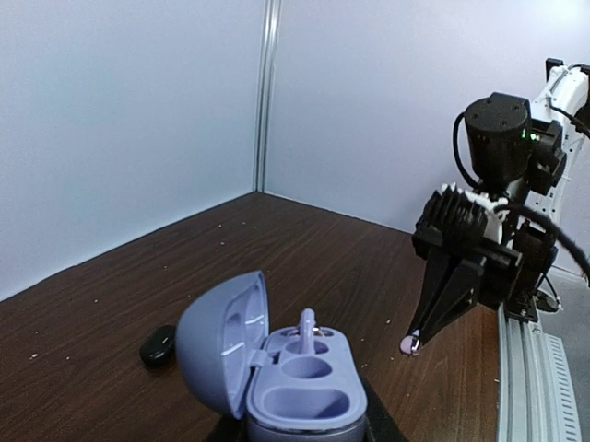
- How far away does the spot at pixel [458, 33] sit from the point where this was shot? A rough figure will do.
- 580 millimetres
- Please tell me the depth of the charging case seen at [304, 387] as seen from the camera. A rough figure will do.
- 64 millimetres
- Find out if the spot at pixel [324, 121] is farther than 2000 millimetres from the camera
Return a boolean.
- false
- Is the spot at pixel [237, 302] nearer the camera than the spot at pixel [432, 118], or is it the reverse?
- the spot at pixel [237, 302]
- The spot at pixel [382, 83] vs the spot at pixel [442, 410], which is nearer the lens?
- the spot at pixel [442, 410]
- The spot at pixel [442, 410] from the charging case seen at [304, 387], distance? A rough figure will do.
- 328 millimetres
